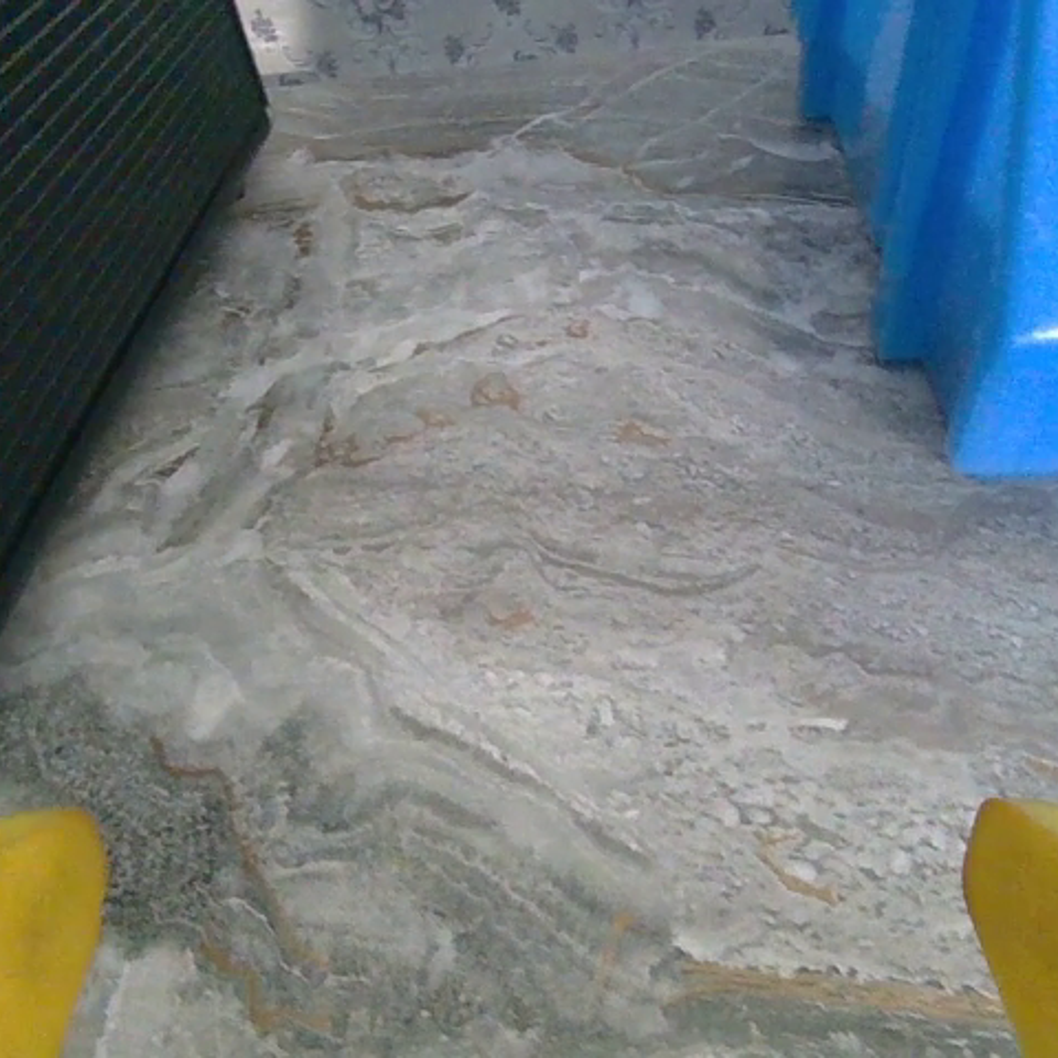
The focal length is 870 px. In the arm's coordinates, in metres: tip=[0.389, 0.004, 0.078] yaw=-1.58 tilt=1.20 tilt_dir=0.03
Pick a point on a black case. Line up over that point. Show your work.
Black case: at (16, 164)
Going straight down, the gripper lands at: (566, 1009)
Offset right in the image: about -0.115 m
Offset up in the image: about 0.154 m
Image right, in the arm's axes = (cos(yaw), sin(yaw)) = (cos(-1.58), sin(-1.58)) = (-0.009, -1.000)
Image up, in the arm's axes = (-sin(yaw), cos(yaw)) = (1.000, -0.009)
Move = offset right * image right + offset up * image up = -0.115 * (-0.009, -1.000) + 0.154 * (1.000, -0.009) = (0.155, 0.114) m
Target = tip + move = (0.389, 0.004) + (0.155, 0.114) = (0.544, 0.118) m
Length of the move = sqrt(0.155^2 + 0.114^2) = 0.192 m
Lined up before moving (within 0.02 m)? 0.192 >= 0.02, so no
